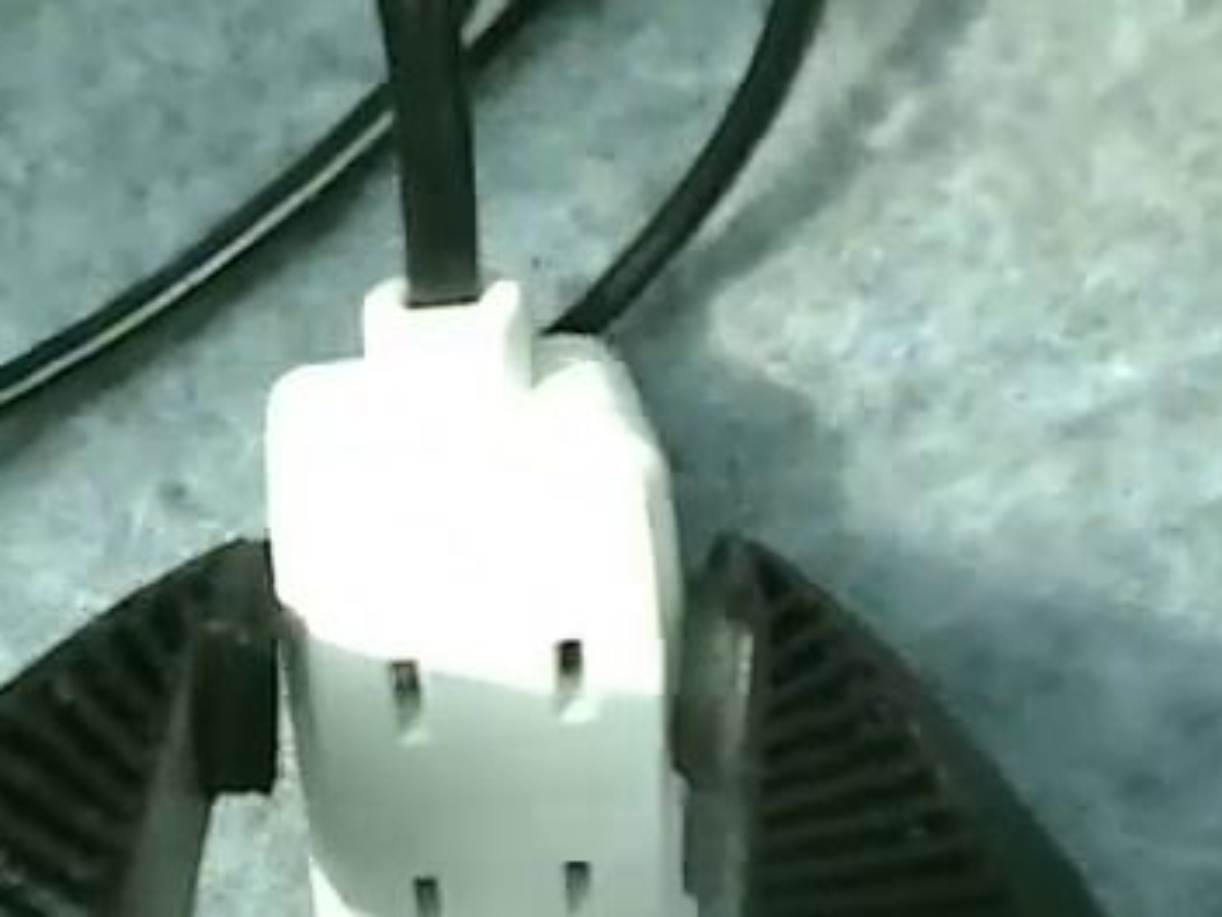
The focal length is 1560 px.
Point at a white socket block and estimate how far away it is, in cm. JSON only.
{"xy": [477, 567], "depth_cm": 11.1}
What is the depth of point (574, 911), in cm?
12.0
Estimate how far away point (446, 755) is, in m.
0.115
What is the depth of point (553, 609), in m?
0.112
